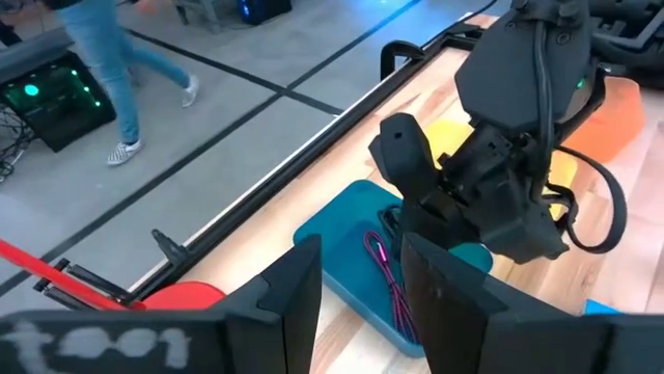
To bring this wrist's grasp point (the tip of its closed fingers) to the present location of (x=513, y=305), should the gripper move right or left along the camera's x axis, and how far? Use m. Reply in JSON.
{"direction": "right", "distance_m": 0.023}

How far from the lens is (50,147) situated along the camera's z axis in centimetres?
219.8

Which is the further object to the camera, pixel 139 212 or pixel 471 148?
pixel 139 212

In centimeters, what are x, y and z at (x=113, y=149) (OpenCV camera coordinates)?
(-141.6, -26.4, 213.7)

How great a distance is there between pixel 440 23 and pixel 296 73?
52.65 inches

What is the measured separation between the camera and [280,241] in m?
0.46

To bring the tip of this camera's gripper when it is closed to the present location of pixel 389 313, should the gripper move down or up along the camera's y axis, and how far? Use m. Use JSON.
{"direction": "down", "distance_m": 0.117}

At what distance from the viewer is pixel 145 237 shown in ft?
5.28

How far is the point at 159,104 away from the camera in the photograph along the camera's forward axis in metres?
2.44

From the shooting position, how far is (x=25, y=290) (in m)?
1.52

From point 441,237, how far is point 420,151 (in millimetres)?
93

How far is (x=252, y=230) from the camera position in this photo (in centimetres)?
47.4

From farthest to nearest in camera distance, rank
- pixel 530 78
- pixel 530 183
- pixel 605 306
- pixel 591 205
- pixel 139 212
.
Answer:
pixel 139 212
pixel 591 205
pixel 605 306
pixel 530 183
pixel 530 78

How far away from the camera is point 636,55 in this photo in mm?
199

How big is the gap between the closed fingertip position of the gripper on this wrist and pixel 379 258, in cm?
30.4

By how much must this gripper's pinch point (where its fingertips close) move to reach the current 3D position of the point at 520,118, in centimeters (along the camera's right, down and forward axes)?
(9.5, -5.9, 7.8)

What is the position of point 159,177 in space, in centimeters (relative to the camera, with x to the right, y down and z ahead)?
(-99.0, -7.4, 189.1)

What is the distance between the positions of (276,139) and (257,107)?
0.40 m

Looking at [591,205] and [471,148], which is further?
[591,205]

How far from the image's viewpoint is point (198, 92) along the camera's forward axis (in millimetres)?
2476

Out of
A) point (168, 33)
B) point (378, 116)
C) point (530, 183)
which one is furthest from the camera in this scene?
point (168, 33)

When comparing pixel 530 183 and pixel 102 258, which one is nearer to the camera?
pixel 530 183

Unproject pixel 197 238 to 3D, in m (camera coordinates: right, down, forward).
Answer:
(-0.186, 0.065, 0.455)

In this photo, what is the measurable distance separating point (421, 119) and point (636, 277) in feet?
1.21

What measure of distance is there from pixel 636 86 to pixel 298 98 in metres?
1.99

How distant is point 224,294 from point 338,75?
88.68 inches

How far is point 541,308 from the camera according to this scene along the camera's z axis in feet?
0.20
